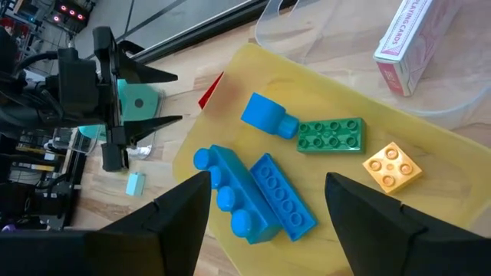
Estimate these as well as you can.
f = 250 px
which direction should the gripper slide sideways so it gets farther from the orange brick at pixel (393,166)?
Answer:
left
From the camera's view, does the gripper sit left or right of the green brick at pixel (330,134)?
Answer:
left
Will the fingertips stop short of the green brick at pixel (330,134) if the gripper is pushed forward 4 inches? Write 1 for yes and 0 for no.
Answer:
1
